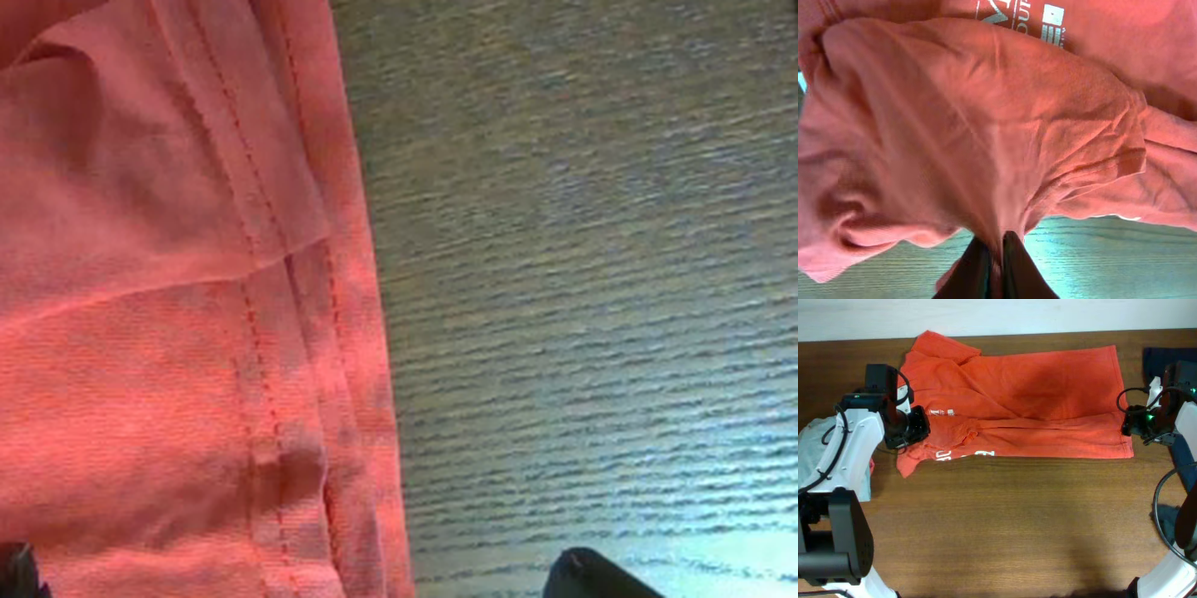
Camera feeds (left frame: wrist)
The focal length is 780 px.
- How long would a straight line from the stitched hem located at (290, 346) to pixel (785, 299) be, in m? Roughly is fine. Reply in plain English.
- Between the stitched hem located at (290, 346) and pixel (785, 299), the distance is 0.09 meters.
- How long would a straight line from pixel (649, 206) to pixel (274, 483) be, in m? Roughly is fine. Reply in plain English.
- Between pixel (649, 206) and pixel (274, 483), the distance is 0.09 meters.
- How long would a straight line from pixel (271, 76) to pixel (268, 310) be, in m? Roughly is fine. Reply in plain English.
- Between pixel (271, 76) and pixel (268, 310), the distance is 0.04 meters.
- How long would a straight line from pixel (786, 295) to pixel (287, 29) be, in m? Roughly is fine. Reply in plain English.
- Between pixel (786, 295) and pixel (287, 29), the distance is 0.10 meters.
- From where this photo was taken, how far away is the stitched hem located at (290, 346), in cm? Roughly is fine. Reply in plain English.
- Seen from the camera, the stitched hem located at (290, 346) lies at a depth of 15 centimeters.
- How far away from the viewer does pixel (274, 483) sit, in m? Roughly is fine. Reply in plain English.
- Pixel (274, 483) lies at roughly 0.15 meters from the camera.
